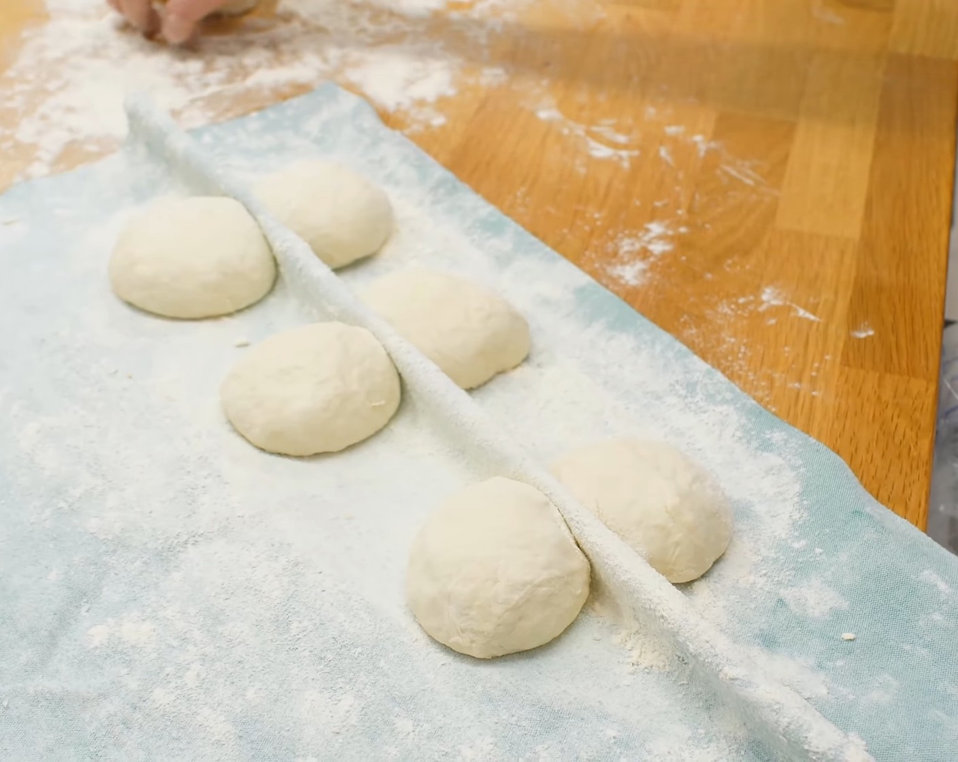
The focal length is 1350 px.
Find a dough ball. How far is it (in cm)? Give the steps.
Pixel: (497, 571)
Opposite edges: (408, 600), (575, 544)
Size in the image = √((575 - 408)² + (600 - 544)²) = 176 px
True size ≈ 9.8 cm
Distance from the camera = focal length × true size / size in the image = 1350 × 9.8 / 176 = 75.2 cm
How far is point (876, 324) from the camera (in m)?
0.963
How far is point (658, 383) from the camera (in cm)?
90.5
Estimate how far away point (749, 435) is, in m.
0.869
